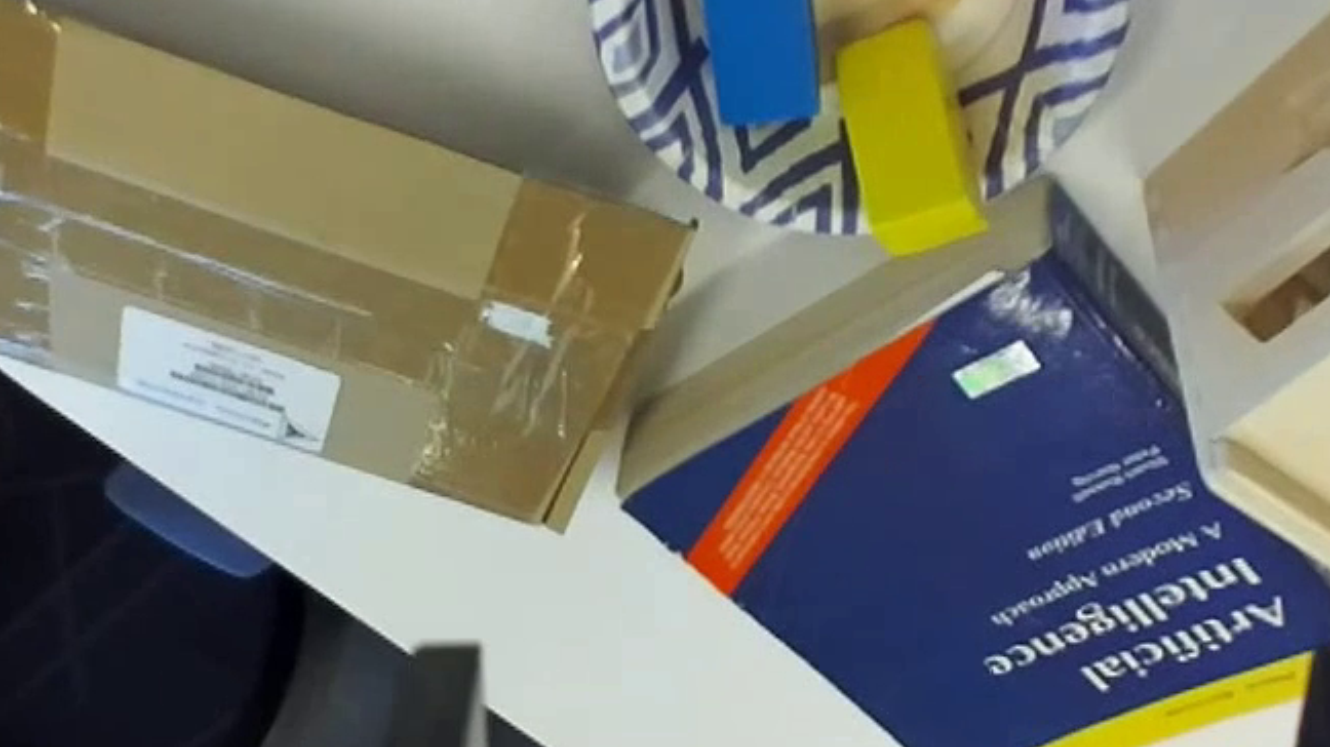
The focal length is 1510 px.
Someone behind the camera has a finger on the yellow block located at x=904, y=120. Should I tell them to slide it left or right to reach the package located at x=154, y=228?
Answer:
Left.
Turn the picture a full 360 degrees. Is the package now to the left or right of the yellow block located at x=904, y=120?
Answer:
Left.
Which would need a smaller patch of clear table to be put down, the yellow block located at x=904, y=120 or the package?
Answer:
The yellow block.
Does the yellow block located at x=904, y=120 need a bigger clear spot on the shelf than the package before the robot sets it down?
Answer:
No.
